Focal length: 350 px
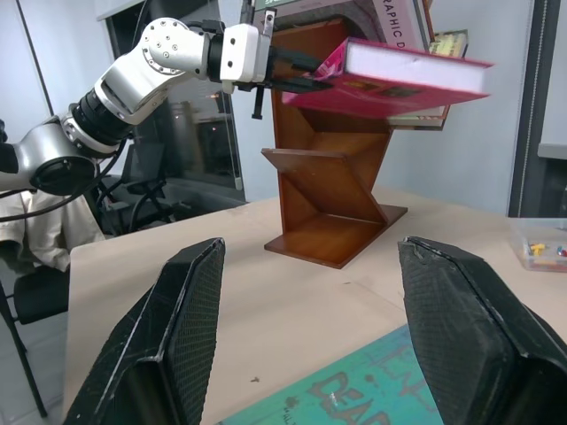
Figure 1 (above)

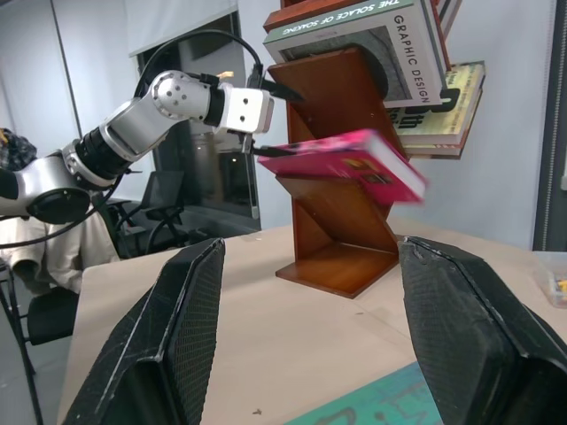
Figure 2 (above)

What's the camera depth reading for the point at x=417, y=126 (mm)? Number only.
510
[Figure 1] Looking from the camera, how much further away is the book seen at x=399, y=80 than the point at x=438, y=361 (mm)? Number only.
251
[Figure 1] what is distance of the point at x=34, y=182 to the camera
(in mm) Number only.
377
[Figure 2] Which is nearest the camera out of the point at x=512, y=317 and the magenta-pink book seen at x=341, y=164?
point at x=512, y=317
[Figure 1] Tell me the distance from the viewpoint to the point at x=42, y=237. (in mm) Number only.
1146
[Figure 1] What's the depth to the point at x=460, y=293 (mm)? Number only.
68
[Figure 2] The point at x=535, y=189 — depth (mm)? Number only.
716
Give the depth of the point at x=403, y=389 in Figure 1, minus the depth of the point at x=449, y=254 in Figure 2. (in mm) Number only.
205
